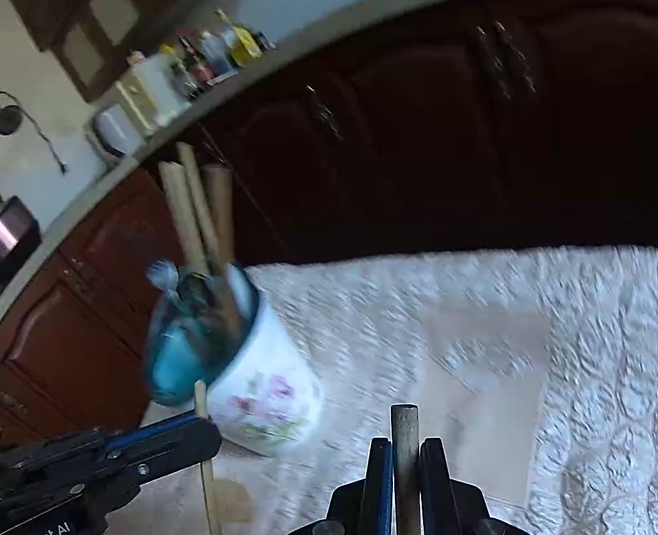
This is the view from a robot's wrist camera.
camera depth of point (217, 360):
343 millimetres.
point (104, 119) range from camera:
1276 millimetres.
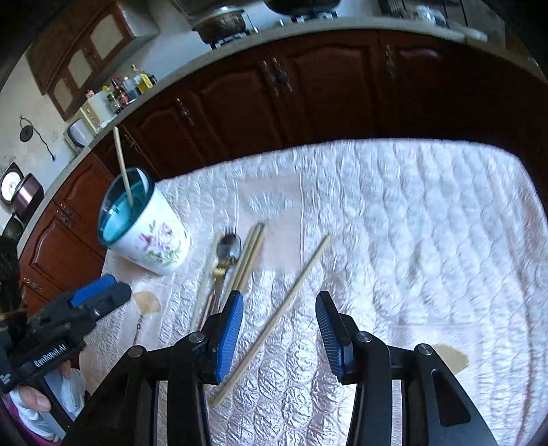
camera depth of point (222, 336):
81 millimetres.
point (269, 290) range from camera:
235 millimetres.
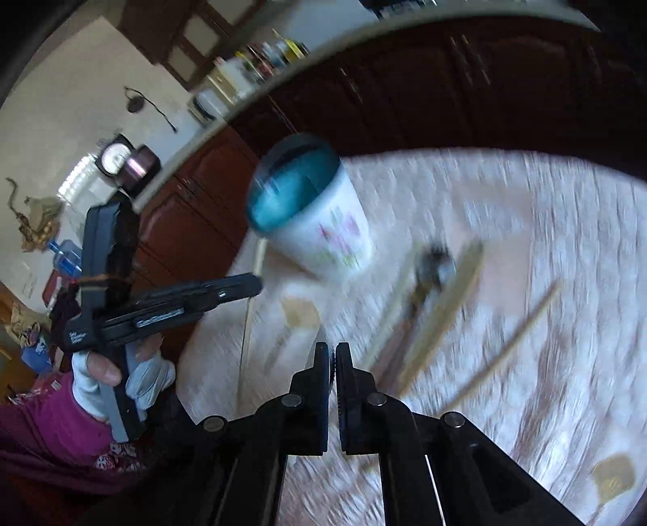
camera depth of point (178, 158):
940 millimetres.
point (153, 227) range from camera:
941 millimetres.
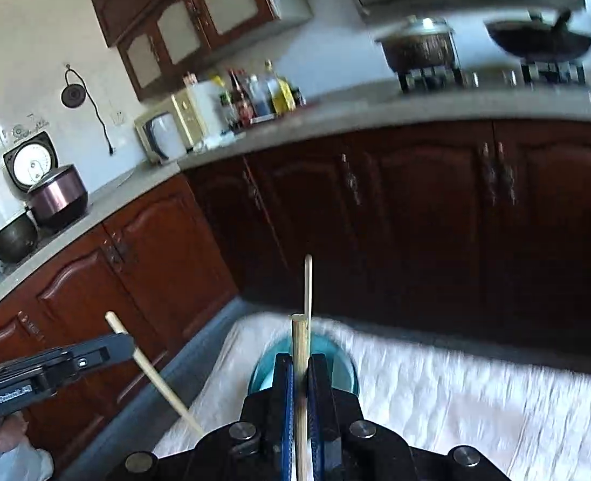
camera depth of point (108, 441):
1061 millimetres.
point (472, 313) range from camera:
947 millimetres.
